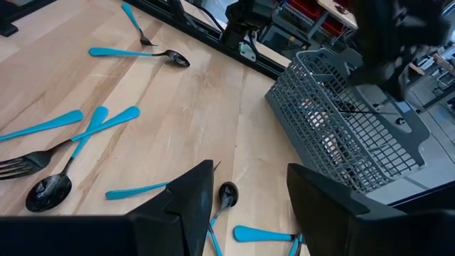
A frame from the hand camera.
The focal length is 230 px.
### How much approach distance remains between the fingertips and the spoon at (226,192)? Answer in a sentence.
The spoon at (226,192) lies ahead of the gripper tips, along the gripper axis, by 0.202 meters.

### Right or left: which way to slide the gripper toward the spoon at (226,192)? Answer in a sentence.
With the gripper as reference, the spoon at (226,192) sits to the left.

